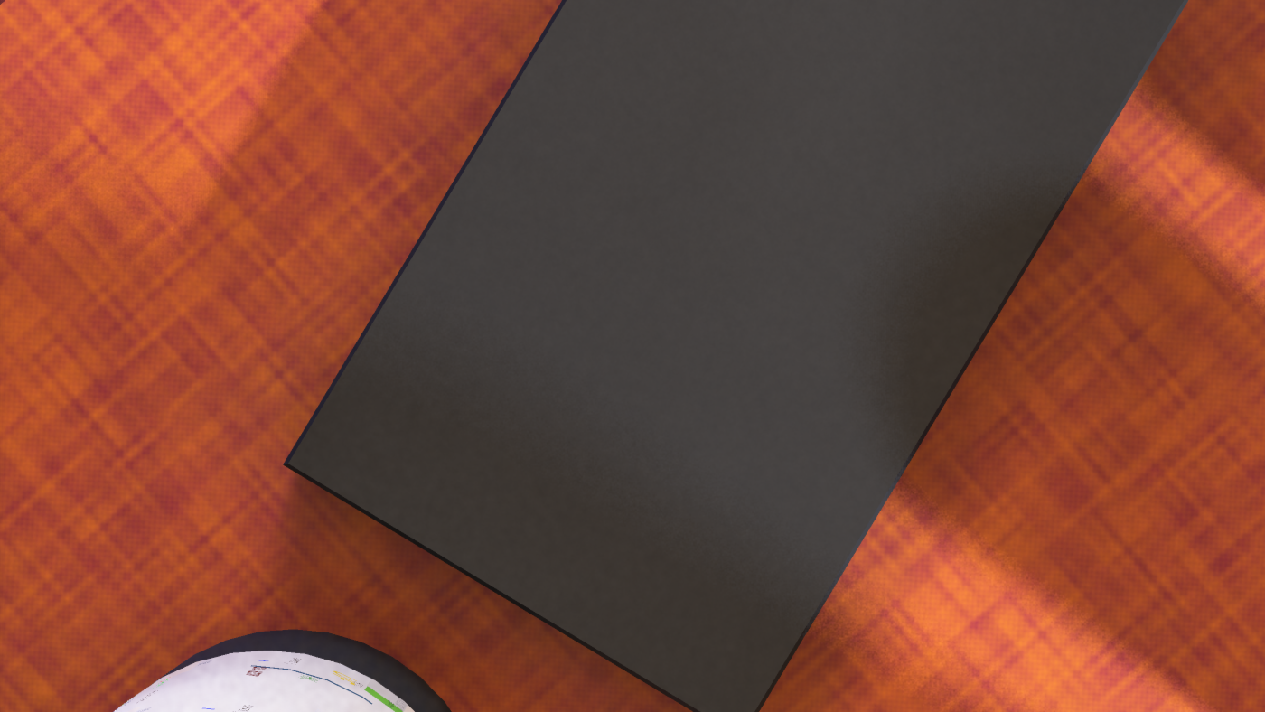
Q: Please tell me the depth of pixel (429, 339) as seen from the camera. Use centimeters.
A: 57.1 cm
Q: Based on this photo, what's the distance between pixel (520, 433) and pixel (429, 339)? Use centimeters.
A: 2.4 cm
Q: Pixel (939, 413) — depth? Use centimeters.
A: 57.1 cm
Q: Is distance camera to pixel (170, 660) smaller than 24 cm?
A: nope
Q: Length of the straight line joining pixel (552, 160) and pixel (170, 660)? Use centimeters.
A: 12.3 cm
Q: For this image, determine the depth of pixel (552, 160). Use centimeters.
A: 57.0 cm
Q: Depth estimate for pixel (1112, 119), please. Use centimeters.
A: 57.0 cm
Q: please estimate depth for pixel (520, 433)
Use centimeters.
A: 57.1 cm
